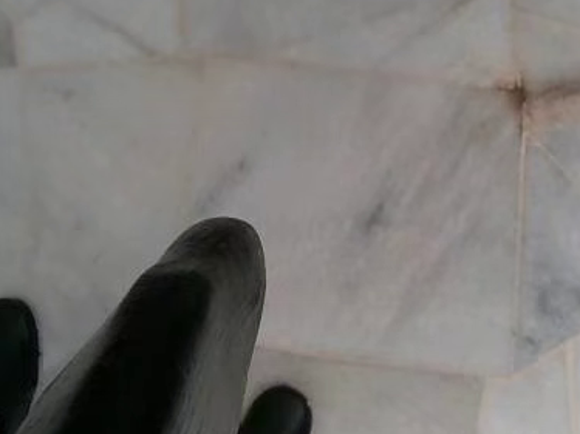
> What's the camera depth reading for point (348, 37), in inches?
about 27.5 in
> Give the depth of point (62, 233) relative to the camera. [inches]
about 27.7 in
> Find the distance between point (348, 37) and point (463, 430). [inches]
about 17.4 in
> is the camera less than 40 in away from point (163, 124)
yes
